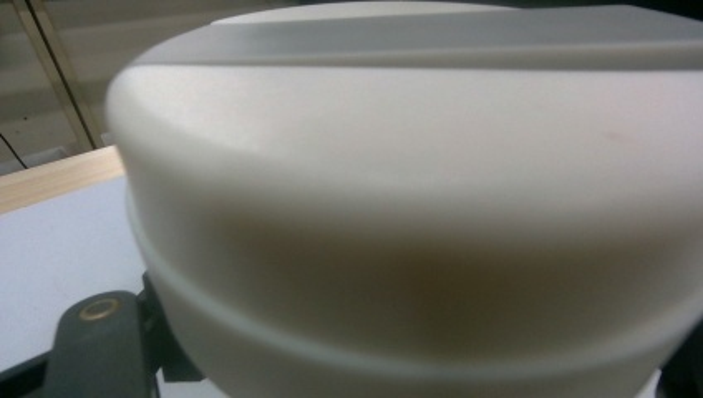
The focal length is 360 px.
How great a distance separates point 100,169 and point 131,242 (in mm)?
144

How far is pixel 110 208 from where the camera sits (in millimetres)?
235

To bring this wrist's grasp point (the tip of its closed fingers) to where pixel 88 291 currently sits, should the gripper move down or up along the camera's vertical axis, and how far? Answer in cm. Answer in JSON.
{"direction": "down", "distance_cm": 4.0}

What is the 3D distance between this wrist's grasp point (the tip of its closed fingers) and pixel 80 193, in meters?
0.237

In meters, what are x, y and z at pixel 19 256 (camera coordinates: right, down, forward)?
(-0.186, 0.032, 0.199)

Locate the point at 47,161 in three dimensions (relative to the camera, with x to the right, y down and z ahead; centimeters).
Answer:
(-95.6, -11.8, 112.0)

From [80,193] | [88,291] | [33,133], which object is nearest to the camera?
[88,291]

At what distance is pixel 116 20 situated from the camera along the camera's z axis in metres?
1.106

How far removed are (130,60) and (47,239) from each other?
1212 millimetres

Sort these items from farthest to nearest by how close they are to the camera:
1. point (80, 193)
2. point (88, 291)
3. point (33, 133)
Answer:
point (33, 133)
point (80, 193)
point (88, 291)

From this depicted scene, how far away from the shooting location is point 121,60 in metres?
1.160

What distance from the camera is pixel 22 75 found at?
3.280ft

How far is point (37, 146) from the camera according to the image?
3.578ft

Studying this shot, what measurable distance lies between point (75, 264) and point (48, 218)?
5.5cm

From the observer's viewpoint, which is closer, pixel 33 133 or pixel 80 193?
pixel 80 193

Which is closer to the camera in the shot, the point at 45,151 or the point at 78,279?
the point at 78,279

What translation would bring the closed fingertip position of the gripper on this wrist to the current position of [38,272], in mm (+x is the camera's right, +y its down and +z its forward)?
(-177, 32, 77)

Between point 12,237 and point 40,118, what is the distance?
1.159m

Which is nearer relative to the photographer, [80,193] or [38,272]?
[38,272]

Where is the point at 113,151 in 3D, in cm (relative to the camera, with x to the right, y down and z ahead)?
(-22.3, -4.5, 33.5)

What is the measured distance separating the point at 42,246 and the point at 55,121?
1190mm

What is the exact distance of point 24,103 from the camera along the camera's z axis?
1.026m

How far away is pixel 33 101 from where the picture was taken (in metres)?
1.042

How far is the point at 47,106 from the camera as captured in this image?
3.509ft

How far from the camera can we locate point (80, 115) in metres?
1.140

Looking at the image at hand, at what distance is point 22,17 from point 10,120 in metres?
0.282
